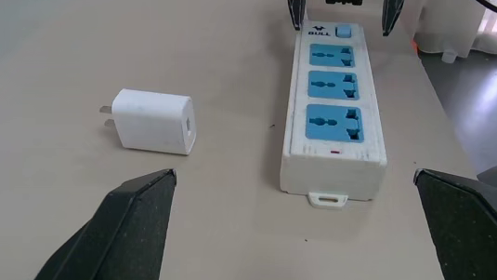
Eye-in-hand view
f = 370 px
1. Is the power strip or the white charger the larger object in real life?
power strip
2. left or right: which way does the power strip go to reach the white charger?
left
3. Given the white charger, is the blue switch left or right of it in the image?
right
4. If the power strip stays put, does the blue switch need a nudge closer to the camera or farther from the camera to meet it?
closer
5. To place the power strip at the blue switch, would a person move it down or up in the picture?
up
6. Going by the picture alone, is the white charger up or down from the blue switch? One word.
down
